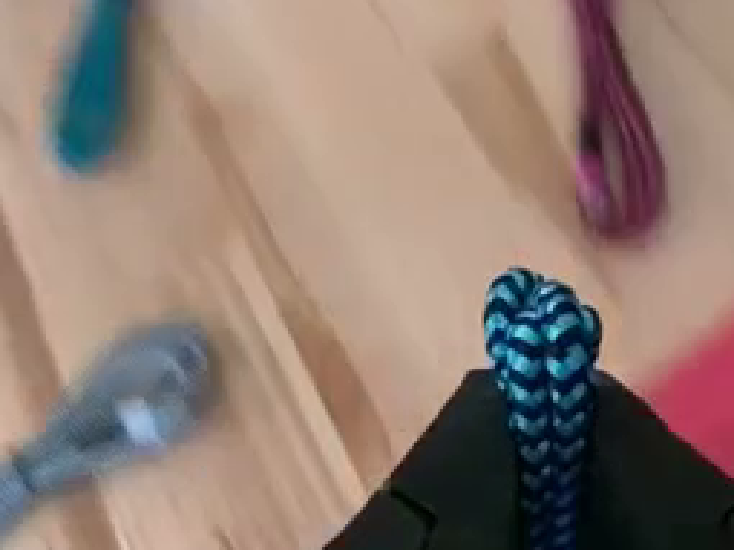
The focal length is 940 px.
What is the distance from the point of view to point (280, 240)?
0.361 metres

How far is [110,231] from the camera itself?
387 mm

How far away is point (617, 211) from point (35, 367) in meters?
0.231

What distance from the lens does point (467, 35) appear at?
0.366 meters

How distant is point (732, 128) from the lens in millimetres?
321

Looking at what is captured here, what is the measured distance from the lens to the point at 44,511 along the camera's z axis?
0.355m

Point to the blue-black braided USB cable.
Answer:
(542, 418)

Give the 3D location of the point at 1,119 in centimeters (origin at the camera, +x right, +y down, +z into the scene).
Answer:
(-16.1, -6.9, 42.5)

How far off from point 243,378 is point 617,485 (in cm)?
28.1

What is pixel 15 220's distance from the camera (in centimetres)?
40.3

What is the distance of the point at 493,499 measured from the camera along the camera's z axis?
0.238 feet

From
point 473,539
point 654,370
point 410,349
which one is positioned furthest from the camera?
point 410,349

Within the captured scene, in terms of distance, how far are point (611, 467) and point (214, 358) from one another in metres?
0.287

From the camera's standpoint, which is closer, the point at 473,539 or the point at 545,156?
the point at 473,539

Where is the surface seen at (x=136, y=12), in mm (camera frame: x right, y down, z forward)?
(-101, -116, 422)

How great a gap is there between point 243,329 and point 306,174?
65mm

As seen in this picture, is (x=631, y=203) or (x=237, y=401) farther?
(x=237, y=401)

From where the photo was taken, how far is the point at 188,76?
40.1cm
